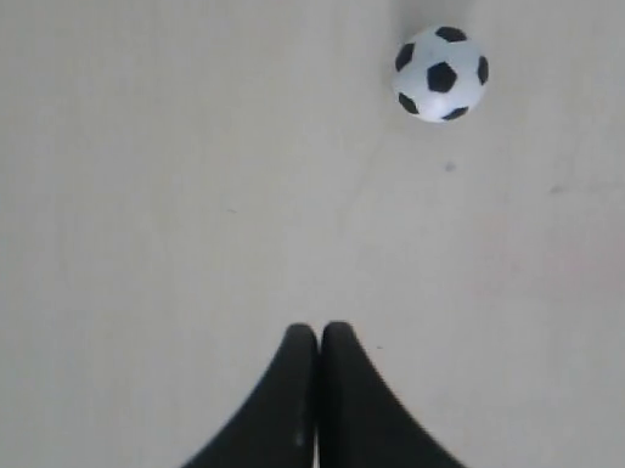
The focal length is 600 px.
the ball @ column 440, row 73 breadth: 3cm
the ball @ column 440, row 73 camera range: 20cm
